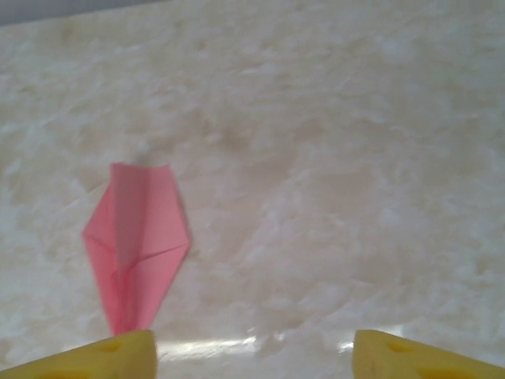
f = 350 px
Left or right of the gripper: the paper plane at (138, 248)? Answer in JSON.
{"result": "left"}

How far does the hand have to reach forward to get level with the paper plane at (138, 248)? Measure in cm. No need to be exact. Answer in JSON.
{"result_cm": 23}

